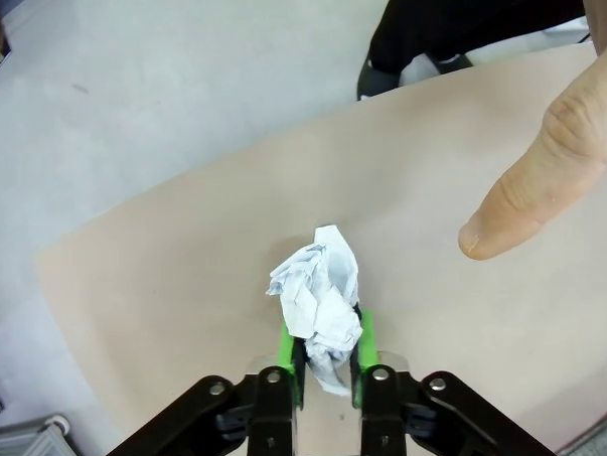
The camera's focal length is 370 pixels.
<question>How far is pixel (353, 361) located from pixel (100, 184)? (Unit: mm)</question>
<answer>about 1137 mm</answer>
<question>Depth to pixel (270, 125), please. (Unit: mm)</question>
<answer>about 1035 mm</answer>
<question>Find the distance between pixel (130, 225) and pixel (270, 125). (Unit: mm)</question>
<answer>about 923 mm</answer>
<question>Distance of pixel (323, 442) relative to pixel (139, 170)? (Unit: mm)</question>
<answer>about 1038 mm</answer>
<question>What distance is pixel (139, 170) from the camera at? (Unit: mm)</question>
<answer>about 1031 mm</answer>
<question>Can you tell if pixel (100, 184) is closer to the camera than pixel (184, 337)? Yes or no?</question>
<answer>no</answer>
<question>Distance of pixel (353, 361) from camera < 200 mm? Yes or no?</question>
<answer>yes</answer>
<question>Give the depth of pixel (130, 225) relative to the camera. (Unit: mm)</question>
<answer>about 162 mm</answer>
